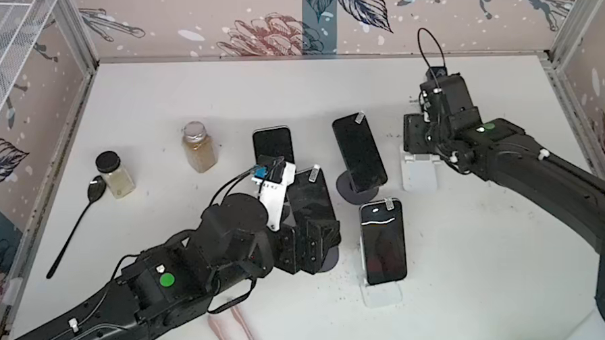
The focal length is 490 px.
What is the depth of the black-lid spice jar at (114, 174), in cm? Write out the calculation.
Edges: (102, 150), (127, 197)
Actual size: about 10.9 cm
Size in pixels = sqrt((127 - 102)^2 + (197 - 150)^2) = 53 px
Distance from the camera = focal length * actual size / size in pixels = 490 * 10.9 / 53 = 100.8 cm
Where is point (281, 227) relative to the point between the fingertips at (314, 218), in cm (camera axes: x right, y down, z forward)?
-4.5, -1.2, -9.2
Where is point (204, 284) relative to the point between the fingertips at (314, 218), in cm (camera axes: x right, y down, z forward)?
-12.8, 2.8, -18.4
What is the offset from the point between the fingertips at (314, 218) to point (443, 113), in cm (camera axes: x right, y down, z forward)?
18.9, -15.7, -1.3
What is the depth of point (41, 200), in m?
1.041
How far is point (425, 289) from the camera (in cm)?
87.1
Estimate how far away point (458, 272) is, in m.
0.889
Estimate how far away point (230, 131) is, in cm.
109.2
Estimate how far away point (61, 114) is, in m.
1.170
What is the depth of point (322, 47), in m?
1.266
